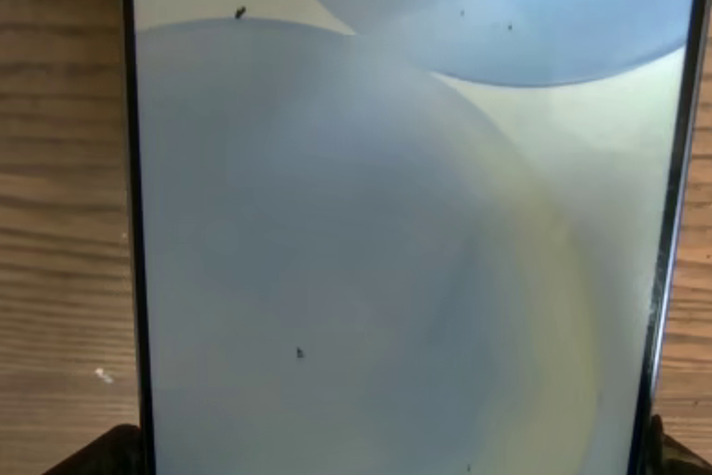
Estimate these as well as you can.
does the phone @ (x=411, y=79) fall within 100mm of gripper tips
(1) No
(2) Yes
(2)
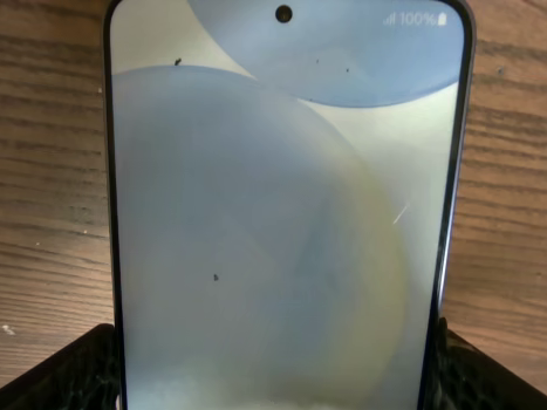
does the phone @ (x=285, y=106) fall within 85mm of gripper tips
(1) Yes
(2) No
(1)
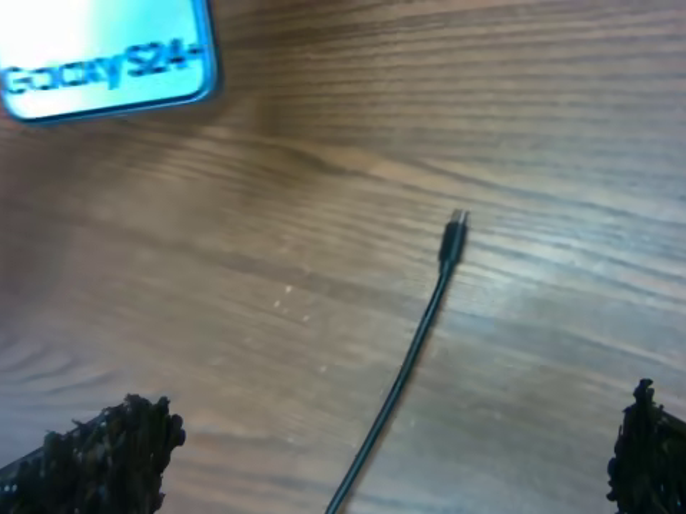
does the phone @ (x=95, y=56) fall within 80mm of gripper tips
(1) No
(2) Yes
(1)
